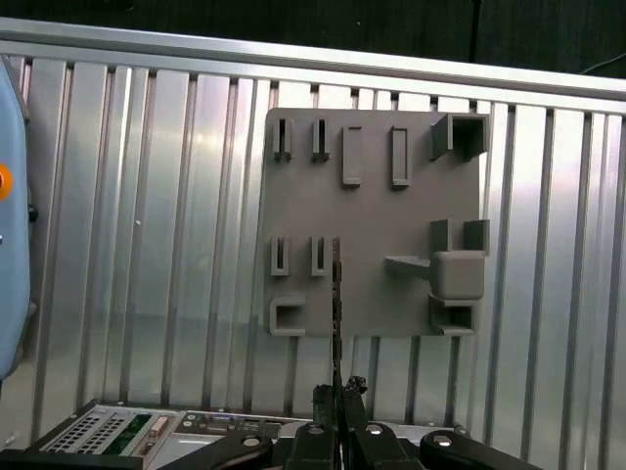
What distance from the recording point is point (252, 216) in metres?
0.374

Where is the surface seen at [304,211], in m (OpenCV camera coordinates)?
(-0.007, -0.027, 0.369)

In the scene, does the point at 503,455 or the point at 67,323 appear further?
the point at 67,323

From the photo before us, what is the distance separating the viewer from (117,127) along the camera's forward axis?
0.370m

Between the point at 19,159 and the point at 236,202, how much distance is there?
0.614 feet

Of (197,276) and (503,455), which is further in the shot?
(197,276)

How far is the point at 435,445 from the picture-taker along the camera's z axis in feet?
0.345

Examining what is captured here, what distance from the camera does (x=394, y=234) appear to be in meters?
0.371

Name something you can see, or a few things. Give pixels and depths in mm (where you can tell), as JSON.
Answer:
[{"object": "block", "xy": [458, 275], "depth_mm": 233}, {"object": "ram", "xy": [337, 305]}]

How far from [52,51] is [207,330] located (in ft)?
1.006

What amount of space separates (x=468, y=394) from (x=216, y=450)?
0.348 meters

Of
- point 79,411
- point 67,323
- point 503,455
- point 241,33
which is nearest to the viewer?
point 503,455

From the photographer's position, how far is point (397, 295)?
0.372 metres

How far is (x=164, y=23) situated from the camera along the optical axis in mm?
1172

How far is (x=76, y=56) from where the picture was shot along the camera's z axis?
0.368m

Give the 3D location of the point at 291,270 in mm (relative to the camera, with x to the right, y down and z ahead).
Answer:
(-19, 29, 368)

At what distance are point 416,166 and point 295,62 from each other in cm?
15.6

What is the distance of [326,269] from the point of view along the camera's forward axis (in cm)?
34.6
